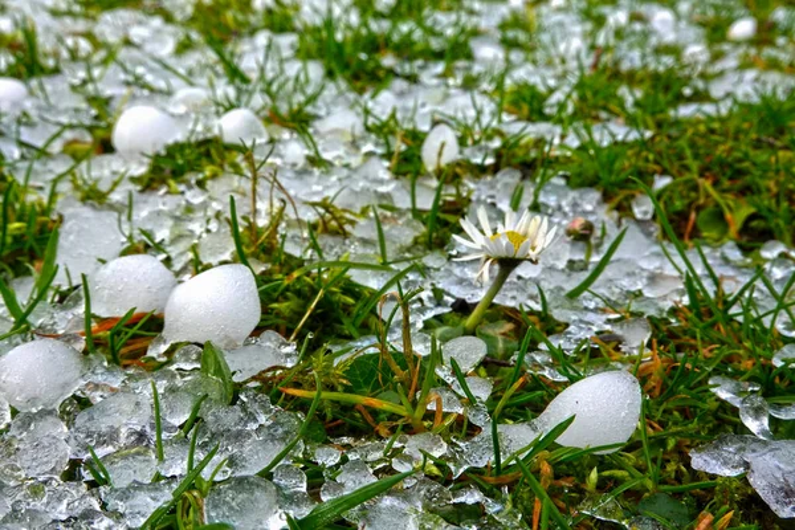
The daisy flower at (505, 240) is how far from the camera?
8.5 inches
How long would a straight line from the melting ice chunk at (596, 411) to the flower stem at (489, 296) be?
1.5 inches
Which is the far one, the melting ice chunk at (596, 411) or the flower stem at (489, 296)?
the flower stem
What is the distance between the camera and the point at (588, 388)?
7.6 inches
